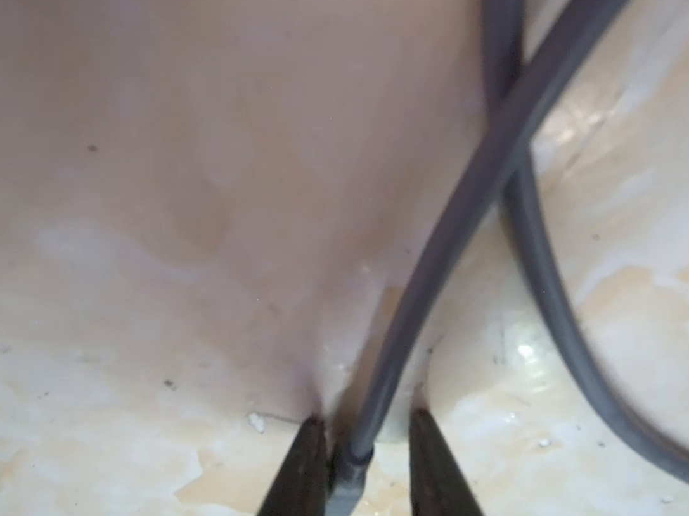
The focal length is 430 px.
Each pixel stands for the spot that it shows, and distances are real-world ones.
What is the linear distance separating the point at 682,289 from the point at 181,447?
0.372 feet

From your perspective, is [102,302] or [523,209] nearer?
[523,209]

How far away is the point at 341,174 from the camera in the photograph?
6.1cm

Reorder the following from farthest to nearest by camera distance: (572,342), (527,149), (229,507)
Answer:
1. (229,507)
2. (572,342)
3. (527,149)

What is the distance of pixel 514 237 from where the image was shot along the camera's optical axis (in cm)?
6.4

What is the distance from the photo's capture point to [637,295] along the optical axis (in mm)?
69

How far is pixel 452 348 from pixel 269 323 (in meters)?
0.035

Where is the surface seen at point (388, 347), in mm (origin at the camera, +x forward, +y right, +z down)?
(80, 8, 15)

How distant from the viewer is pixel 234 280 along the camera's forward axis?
7.7 cm

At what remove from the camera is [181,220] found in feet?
0.230

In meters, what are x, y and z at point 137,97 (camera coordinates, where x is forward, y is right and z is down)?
(0.058, -0.028, -0.021)

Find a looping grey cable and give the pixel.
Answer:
[432,261]

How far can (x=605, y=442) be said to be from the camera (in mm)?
95

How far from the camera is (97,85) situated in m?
0.057

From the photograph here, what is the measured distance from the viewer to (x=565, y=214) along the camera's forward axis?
0.200 ft

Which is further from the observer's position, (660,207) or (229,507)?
(229,507)

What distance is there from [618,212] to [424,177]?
2.9cm
